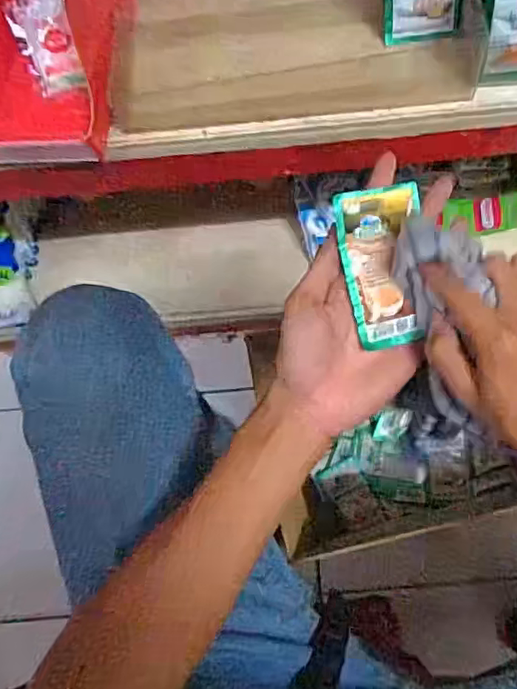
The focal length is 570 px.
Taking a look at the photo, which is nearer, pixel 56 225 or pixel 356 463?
pixel 356 463

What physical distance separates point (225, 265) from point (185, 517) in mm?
620

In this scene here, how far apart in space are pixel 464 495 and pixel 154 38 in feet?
2.226

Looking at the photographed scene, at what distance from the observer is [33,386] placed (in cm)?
45.2

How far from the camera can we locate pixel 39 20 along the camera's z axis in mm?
492

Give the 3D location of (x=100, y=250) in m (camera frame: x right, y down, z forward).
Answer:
(-0.238, -0.147, 0.909)

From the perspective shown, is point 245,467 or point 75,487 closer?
point 245,467

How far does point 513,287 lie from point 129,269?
688 mm

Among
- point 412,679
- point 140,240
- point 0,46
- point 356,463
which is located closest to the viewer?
point 412,679

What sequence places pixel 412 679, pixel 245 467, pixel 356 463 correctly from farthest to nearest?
pixel 356 463 > pixel 412 679 > pixel 245 467

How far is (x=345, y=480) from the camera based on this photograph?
2.695ft

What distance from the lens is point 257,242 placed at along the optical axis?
0.937 meters

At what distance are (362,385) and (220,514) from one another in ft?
0.399

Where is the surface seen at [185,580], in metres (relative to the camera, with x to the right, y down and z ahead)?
(-0.042, 0.142, 0.363)

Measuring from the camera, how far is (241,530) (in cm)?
37.2

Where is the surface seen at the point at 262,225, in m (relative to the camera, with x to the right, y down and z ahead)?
(0.009, -0.197, 0.923)

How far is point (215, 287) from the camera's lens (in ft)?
3.124

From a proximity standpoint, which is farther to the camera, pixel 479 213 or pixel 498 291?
pixel 479 213

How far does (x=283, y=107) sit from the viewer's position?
20.31 inches

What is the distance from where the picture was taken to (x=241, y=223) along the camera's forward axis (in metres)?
0.920

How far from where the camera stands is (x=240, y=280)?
0.952 meters

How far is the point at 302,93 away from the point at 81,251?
20.08 inches

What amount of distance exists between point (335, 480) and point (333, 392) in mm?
481
